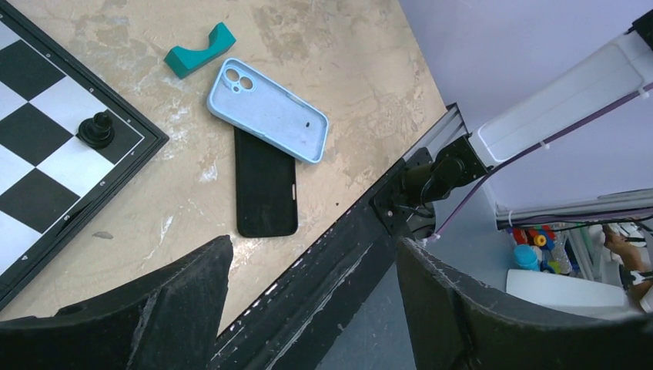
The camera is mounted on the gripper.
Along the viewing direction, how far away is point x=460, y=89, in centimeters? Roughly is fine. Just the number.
73
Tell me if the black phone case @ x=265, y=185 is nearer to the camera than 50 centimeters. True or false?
True.
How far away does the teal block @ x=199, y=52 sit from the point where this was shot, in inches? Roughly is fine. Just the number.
13
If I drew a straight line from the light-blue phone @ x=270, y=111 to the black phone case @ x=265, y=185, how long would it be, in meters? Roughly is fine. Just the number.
0.09
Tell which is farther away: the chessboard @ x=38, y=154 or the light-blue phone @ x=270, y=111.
light-blue phone
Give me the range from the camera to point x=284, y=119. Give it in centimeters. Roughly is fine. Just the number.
41
